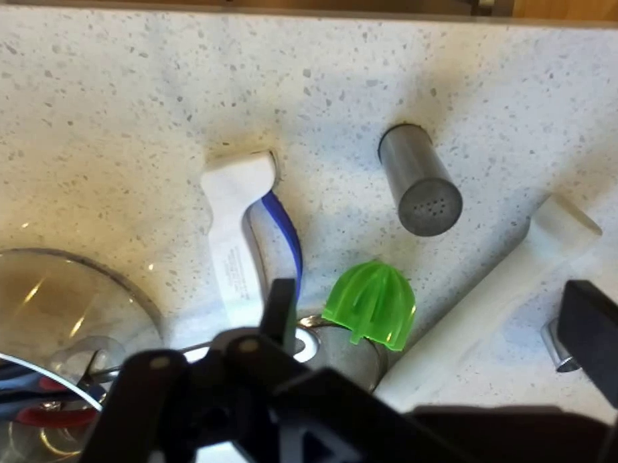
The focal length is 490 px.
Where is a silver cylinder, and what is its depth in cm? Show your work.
Location: (427, 196)
Opposite edges: (392, 192), (443, 167)
Apparent span = √((443 - 392)² + (192 - 167)²) = 57 px
Physical span ≈ 2.8 cm
Distance = focal length × physical span / apparent span = 490 × 2.8 / 57 = 24.1 cm
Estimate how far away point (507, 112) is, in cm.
29.7
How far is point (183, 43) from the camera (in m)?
0.269
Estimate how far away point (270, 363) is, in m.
0.108
